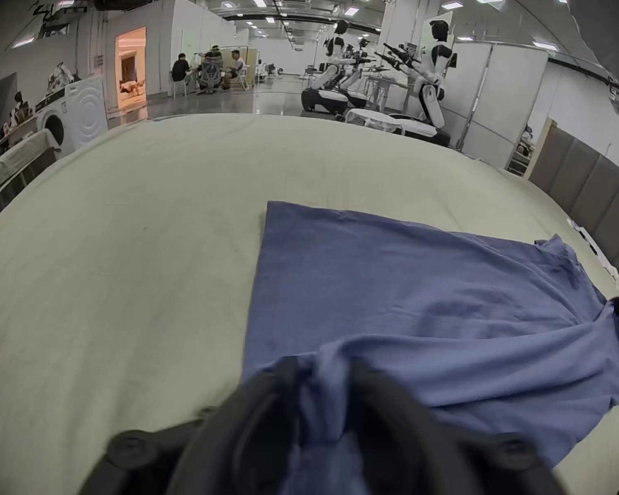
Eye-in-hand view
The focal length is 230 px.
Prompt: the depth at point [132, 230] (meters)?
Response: The depth is 0.225 m.

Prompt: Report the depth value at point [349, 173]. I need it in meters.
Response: That's 0.389 m.

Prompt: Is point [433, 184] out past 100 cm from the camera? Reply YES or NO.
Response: NO

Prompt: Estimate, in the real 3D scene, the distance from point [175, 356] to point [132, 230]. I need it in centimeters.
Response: Best guess: 17.5 cm.

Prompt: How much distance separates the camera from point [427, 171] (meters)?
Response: About 0.482 m from the camera.

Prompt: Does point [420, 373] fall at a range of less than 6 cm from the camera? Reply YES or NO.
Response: NO

